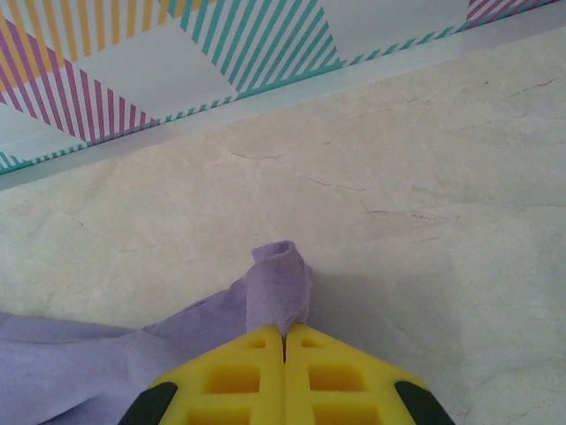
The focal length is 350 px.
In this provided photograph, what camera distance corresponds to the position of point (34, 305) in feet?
1.043

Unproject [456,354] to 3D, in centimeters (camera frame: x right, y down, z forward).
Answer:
(9.9, 7.8, 19.2)

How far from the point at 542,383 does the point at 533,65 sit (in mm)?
180

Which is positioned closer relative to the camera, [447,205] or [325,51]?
[447,205]

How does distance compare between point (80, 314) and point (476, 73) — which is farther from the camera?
point (80, 314)

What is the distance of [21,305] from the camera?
324 mm

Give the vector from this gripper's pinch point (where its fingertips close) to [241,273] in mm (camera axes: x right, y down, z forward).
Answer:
(-28, 7, 156)

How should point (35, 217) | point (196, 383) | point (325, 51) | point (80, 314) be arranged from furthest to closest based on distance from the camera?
point (35, 217)
point (80, 314)
point (325, 51)
point (196, 383)

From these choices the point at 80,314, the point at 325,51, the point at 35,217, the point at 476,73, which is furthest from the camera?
the point at 35,217

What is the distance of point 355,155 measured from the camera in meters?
0.237

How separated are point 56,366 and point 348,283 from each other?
0.245 metres

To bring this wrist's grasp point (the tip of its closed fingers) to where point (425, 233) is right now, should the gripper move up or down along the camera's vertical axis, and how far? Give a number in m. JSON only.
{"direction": "up", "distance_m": 0.023}

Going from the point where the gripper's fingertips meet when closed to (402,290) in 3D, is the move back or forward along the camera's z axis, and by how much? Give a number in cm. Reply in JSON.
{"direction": "forward", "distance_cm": 11.6}

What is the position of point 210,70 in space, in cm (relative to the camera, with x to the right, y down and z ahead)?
(-5.2, -10.8, 26.1)

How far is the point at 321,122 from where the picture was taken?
25.1 cm

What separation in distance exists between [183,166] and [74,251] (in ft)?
0.430

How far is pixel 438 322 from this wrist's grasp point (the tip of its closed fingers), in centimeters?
14.2

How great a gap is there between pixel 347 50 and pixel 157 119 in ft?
0.587

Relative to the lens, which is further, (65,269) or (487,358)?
(65,269)

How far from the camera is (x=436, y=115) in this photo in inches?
8.76

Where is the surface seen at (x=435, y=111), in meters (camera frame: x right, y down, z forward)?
(0.101, -0.066, 0.223)

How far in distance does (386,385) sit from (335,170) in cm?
18.9

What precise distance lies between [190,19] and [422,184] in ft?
0.583

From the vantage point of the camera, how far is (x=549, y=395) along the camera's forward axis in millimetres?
175

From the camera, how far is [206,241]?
26.5 cm

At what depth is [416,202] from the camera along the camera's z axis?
21.6 cm

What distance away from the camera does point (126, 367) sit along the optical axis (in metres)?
0.260
